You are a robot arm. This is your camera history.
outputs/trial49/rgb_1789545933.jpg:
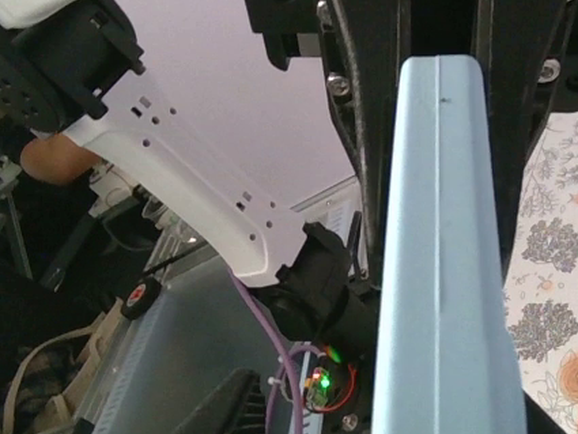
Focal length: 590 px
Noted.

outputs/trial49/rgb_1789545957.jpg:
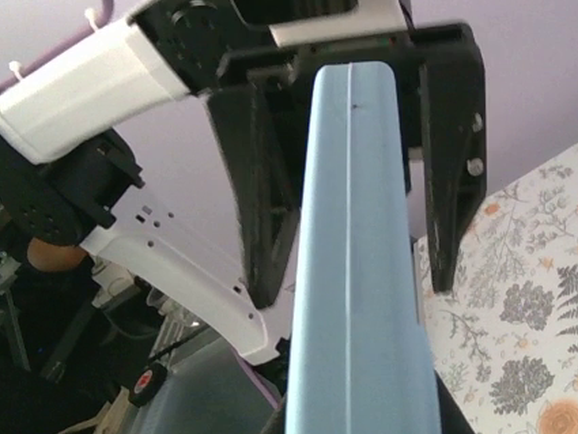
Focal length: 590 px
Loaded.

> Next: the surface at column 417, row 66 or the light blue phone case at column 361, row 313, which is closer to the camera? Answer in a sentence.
The light blue phone case at column 361, row 313 is nearer the lens.
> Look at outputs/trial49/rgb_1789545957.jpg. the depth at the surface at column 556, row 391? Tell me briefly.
About 48.1 centimeters from the camera.
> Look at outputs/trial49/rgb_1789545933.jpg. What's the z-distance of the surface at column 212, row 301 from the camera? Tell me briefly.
Close to 88.0 centimeters.
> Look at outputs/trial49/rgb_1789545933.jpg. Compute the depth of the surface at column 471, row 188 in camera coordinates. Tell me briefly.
7.3 centimeters or so.
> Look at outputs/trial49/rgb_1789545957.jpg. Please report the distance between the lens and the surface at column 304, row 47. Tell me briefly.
Looks like 22.5 centimeters.
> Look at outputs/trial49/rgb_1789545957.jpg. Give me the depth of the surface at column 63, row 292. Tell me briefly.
Roughly 372.0 centimeters from the viewpoint.
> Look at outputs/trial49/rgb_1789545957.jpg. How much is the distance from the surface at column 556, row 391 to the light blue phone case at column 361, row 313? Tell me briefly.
Somewhere around 48.3 centimeters.
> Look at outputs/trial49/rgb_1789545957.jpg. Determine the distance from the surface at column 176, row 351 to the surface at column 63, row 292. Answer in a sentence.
It comes to 285.1 centimeters.
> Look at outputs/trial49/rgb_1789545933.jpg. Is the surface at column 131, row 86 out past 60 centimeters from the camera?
Nope
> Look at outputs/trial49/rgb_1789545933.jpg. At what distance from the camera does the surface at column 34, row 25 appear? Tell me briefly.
Estimated at 38.3 centimeters.
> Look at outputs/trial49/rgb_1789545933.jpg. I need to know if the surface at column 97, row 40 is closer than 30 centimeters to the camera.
Nope
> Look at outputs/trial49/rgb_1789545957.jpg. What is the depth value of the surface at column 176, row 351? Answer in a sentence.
It's about 111.4 centimeters away.
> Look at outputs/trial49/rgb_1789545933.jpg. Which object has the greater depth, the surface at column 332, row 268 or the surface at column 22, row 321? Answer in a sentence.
My answer is the surface at column 22, row 321.
